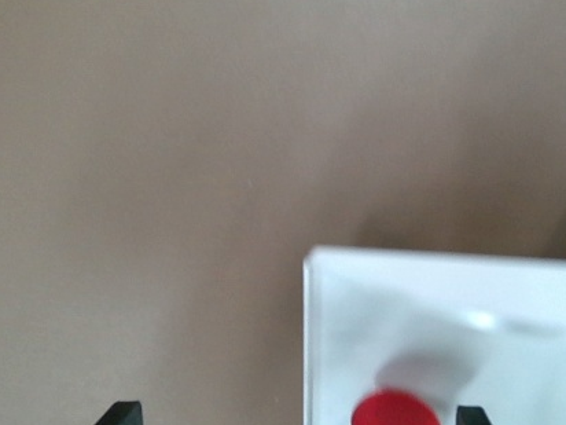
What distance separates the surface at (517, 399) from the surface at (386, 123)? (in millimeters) about 190mm
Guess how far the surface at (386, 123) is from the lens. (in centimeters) about 34.1cm
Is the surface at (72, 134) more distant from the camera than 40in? no
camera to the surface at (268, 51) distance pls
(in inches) about 13.5in
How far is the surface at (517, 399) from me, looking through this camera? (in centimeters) about 21.5cm
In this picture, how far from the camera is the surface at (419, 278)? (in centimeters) about 19.7cm
